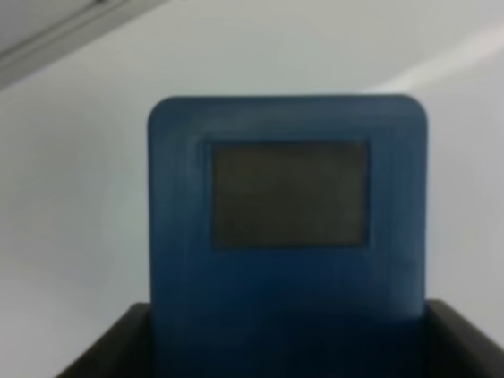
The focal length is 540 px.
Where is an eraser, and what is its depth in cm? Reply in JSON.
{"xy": [286, 224], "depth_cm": 10.2}
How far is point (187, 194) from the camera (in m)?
0.102
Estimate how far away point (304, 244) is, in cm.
10.2
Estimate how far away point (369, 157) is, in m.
0.101
